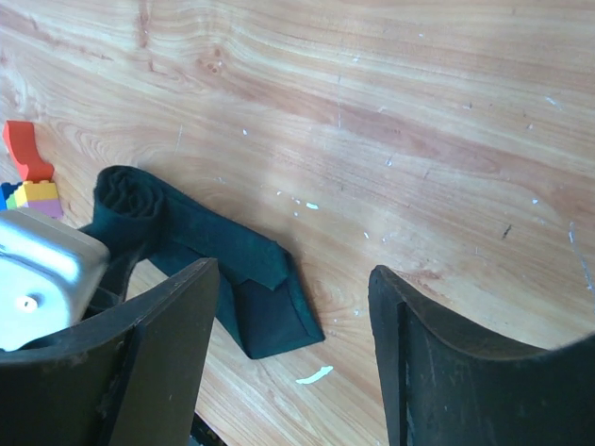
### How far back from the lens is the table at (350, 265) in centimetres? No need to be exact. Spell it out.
Twenty-three centimetres.

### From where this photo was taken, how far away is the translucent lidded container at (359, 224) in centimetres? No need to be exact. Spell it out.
No translucent lidded container visible.

